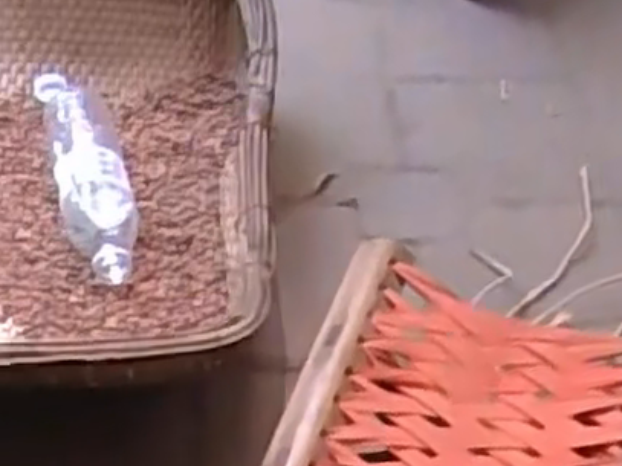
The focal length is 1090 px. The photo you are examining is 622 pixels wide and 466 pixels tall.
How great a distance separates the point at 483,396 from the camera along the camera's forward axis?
669mm

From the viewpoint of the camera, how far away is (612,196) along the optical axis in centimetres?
111.8

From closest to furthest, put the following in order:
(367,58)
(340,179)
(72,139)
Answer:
(72,139)
(340,179)
(367,58)

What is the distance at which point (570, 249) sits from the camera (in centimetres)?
103.9

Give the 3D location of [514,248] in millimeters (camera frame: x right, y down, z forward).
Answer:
(194, 15, 1056)

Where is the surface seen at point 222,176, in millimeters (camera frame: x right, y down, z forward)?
(-81, -51, 990)

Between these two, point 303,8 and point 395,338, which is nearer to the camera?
point 395,338

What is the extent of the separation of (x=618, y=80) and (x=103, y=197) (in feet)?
2.172

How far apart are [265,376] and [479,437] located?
28.0cm

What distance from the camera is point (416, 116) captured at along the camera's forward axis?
1184mm

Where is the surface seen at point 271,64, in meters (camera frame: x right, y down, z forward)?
(-0.038, -0.156, 1.019)

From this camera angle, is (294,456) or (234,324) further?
(234,324)

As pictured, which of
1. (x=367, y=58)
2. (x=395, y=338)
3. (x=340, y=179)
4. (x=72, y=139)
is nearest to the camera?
(x=395, y=338)

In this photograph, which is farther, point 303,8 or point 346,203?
point 303,8

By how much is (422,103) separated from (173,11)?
0.940ft

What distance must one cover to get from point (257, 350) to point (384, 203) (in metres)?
0.252

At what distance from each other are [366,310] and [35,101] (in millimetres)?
535

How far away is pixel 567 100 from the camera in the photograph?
1229 mm

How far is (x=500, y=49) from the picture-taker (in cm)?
127.7

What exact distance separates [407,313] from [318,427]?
0.111 meters

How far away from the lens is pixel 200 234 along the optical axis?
37.32 inches

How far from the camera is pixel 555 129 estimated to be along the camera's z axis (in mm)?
1180

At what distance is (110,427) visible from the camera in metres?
0.777
